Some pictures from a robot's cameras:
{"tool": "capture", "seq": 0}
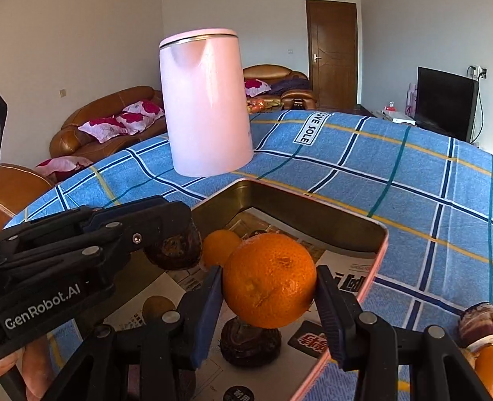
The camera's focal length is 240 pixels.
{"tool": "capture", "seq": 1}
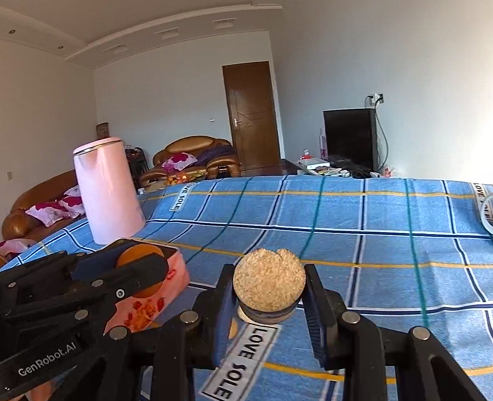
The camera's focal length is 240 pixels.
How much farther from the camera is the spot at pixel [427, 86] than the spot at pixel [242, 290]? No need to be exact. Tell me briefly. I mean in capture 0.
4 ft farther.

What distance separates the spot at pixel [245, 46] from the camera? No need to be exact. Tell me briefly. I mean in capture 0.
That's 11 ft.

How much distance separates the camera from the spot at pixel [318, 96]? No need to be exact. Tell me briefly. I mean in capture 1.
That's 8 ft.

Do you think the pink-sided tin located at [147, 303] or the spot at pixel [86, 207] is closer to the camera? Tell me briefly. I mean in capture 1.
That's the pink-sided tin located at [147, 303].

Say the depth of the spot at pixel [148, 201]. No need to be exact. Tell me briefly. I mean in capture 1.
About 2 ft.

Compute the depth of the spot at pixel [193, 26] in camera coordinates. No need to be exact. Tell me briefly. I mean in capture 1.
10 ft, roughly.

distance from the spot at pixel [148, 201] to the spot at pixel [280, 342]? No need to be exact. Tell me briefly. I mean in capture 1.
Roughly 2 ft.

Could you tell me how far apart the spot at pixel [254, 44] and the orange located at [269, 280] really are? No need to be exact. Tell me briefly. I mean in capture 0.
Somewhere around 14 ft.

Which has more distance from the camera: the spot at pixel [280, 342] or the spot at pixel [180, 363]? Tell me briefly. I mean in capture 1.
It's the spot at pixel [280, 342].

